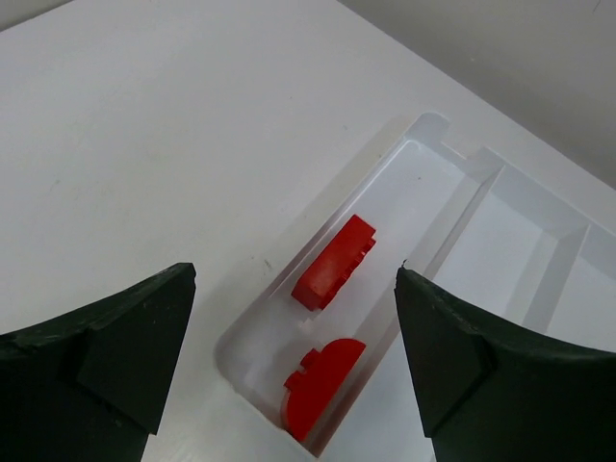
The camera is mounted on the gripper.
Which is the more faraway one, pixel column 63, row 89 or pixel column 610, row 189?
pixel column 610, row 189

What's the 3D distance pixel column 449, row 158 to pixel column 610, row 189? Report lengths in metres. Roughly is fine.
0.18 m

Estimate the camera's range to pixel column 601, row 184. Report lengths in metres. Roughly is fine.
0.37 m

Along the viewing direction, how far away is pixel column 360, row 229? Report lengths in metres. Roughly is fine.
0.25 m

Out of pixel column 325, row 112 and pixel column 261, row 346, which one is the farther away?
pixel column 325, row 112

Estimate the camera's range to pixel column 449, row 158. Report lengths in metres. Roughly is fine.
0.34 m

